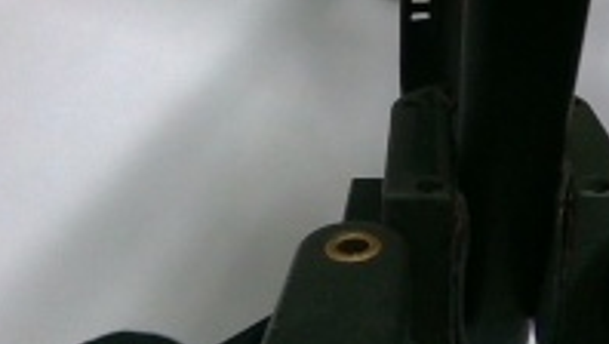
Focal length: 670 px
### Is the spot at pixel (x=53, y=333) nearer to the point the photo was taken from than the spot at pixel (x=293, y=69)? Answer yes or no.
yes

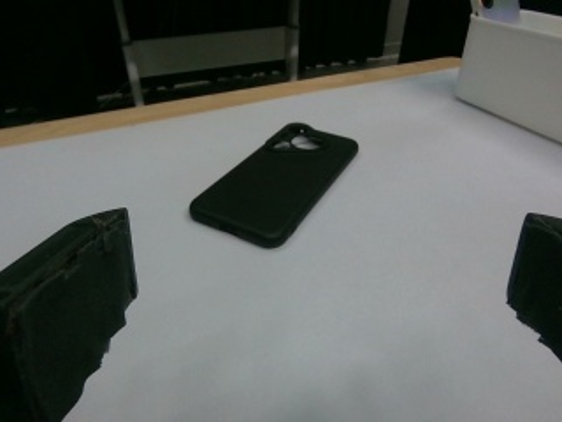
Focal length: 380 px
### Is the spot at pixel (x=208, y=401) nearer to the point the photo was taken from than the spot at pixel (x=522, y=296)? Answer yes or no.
no

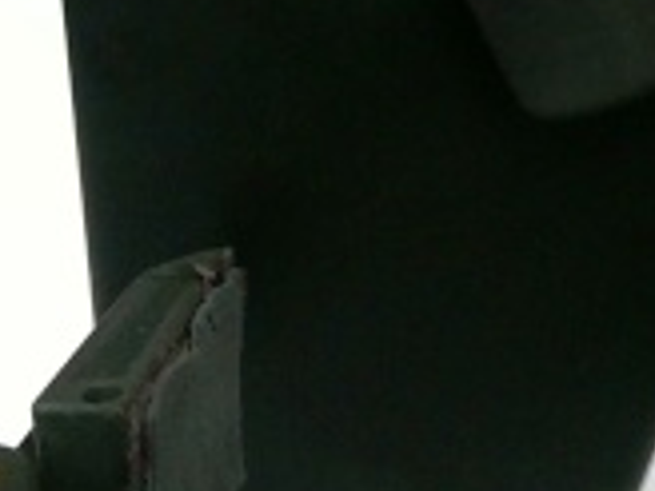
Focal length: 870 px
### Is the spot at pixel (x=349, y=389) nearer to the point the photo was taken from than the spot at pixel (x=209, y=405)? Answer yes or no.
no

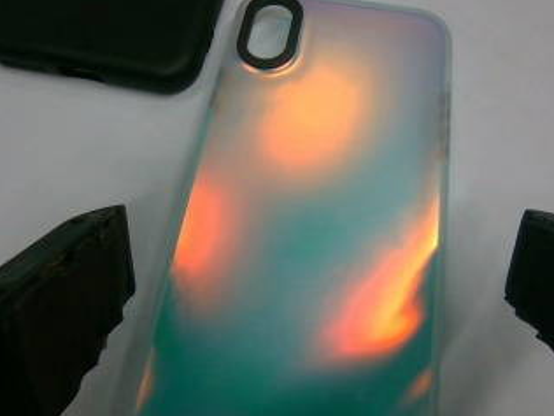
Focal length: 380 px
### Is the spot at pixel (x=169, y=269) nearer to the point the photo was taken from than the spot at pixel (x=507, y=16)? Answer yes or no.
yes

